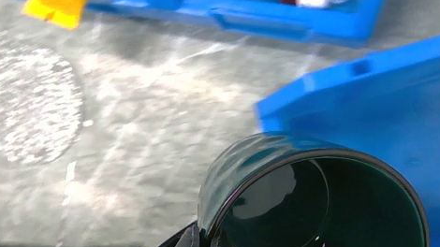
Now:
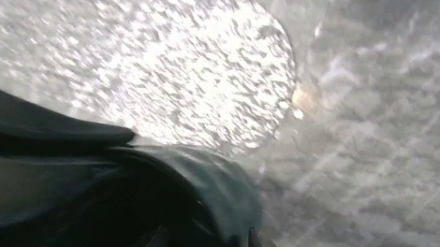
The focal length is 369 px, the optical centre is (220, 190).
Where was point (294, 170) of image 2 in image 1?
[93, 163]
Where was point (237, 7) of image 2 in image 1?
[35, 52]
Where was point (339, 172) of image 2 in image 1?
[120, 160]
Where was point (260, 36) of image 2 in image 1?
[53, 71]
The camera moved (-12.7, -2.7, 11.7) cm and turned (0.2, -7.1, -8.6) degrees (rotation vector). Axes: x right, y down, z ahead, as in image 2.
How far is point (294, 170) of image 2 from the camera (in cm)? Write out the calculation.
Match in image 1: (93, 163)
Lens distortion: small
Corrected for the turn = (93, 163) rotated by (-0.2, 7.1, 8.6) degrees = (147, 150)
Parallax in x = 147 - 294 = -147 px
Pixels from centre = 147 - 220 = -73 px
Depth = (focal length * move right - pixels from centre * move ahead) / parallax = (369 * (-12.7) - (-73) * 11.7) / (-147) = (-4686.3 - (-854.1)) / (-147) = -3832.2 / (-147) = 26.1 cm
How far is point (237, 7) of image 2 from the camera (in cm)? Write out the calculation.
Match in image 1: (35, 52)
Lens distortion: small
Corrected for the turn = (35, 52) rotated by (-0.2, 7.1, 8.6) degrees = (110, 39)
Parallax in x = 110 - 237 = -127 px
Pixels from centre = 110 - 220 = -110 px
Depth = (focal length * move right - pixels from centre * move ahead) / parallax = (369 * (-12.7) - (-110) * 11.7) / (-127) = (-4686.3 - (-1287)) / (-127) = -3399.3 / (-127) = 26.8 cm
